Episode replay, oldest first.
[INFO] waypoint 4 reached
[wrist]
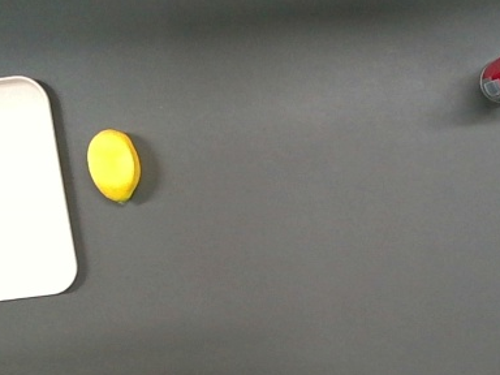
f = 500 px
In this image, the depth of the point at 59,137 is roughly 64.4 centimeters.
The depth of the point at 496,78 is 55.1 centimeters.
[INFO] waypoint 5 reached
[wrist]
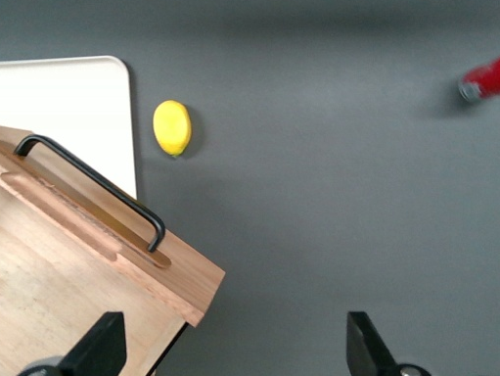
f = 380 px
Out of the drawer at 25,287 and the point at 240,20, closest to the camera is the drawer at 25,287.
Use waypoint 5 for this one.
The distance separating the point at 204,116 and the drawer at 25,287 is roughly 35.7 centimeters.
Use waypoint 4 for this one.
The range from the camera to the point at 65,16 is 63.8 centimeters.
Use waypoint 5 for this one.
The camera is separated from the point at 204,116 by 61.3 centimeters.
